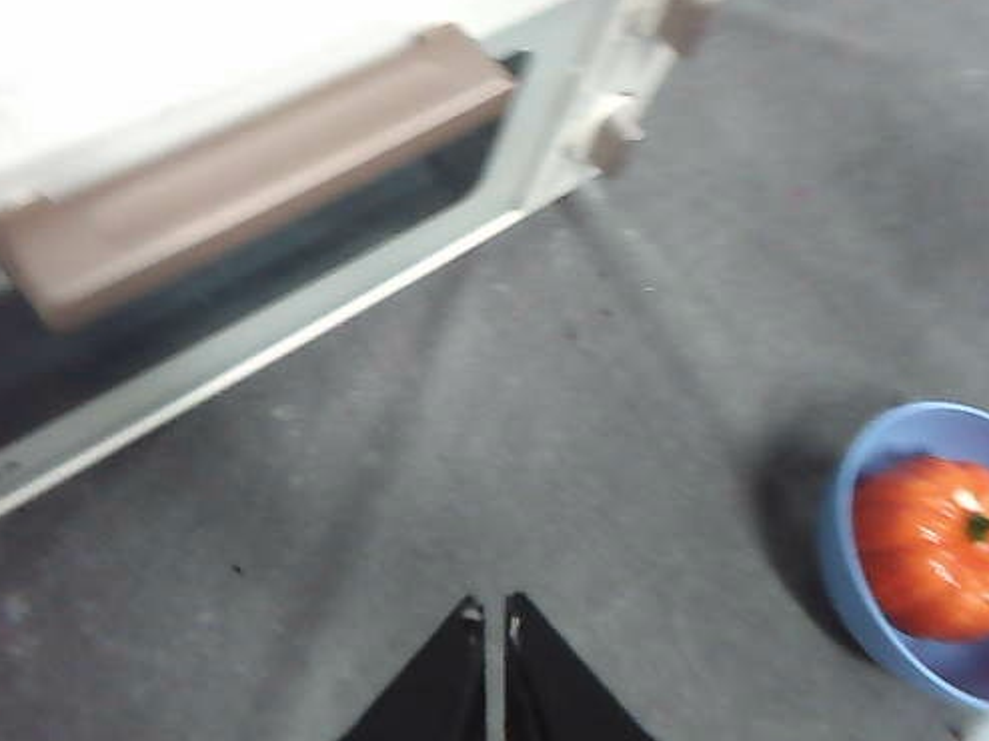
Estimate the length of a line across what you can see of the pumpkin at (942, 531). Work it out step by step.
Actual span ≈ 8.1 cm
Endpoints: (916, 458), (981, 637)
Span in the image = sqrt((981 - 916)^2 + (637 - 458)^2) = 190 px
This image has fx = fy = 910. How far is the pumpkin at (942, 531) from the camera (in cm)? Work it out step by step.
Depth = focal length * actual span / span in the image = 910 * 8.1 / 190 = 38.8 cm
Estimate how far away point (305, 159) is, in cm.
21.9
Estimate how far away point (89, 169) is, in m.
0.20
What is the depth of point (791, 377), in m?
0.48
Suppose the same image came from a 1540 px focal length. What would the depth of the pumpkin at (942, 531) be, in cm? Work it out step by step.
Depth = focal length * actual span / span in the image = 1540 * 8.1 / 190 = 65.7 cm
